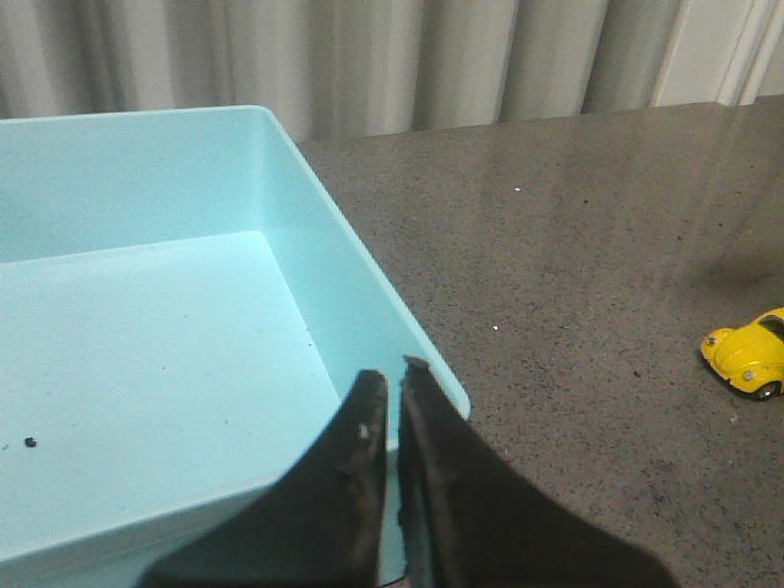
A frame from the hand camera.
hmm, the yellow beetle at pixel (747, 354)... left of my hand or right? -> right
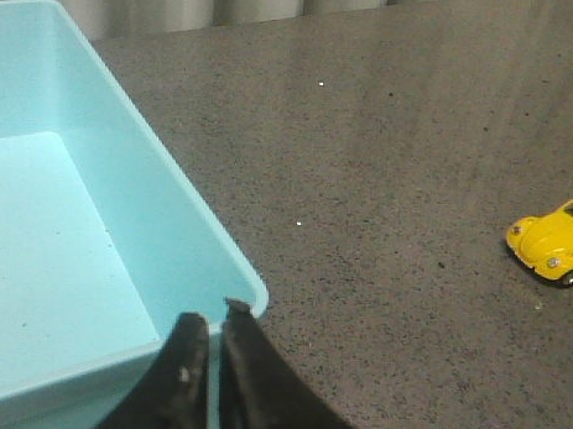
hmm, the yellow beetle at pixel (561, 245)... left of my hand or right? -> right
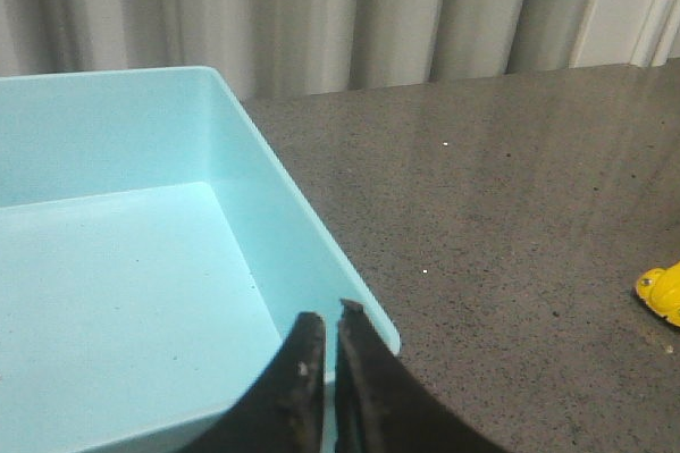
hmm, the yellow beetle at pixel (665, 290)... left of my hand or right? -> right
